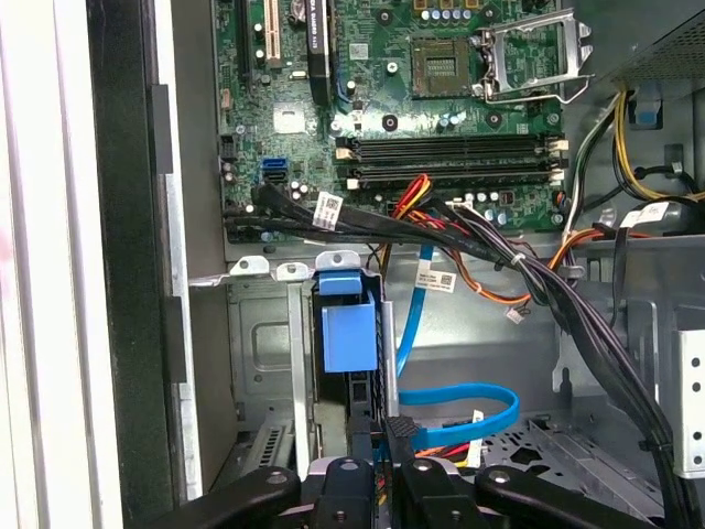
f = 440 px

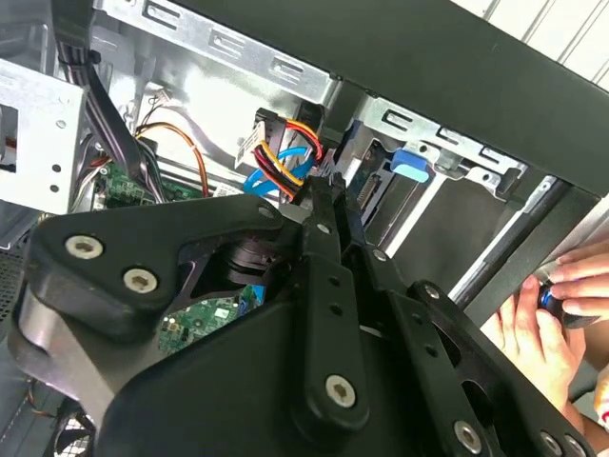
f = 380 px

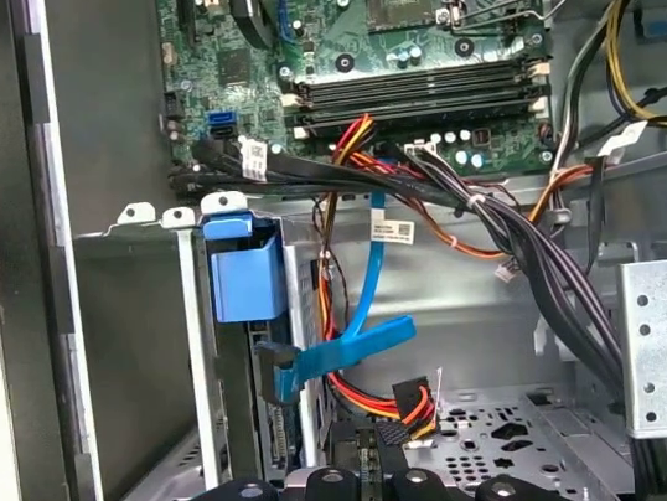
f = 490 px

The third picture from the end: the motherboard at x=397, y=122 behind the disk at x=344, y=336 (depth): 14 cm
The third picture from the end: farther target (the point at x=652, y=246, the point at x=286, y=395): the point at x=286, y=395
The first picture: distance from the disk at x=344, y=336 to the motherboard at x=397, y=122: 19 cm
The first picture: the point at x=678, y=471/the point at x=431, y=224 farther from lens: the point at x=431, y=224
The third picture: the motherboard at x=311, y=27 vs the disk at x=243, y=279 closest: the disk
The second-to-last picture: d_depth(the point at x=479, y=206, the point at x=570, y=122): 7 cm
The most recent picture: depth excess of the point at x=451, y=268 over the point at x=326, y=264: 6 cm
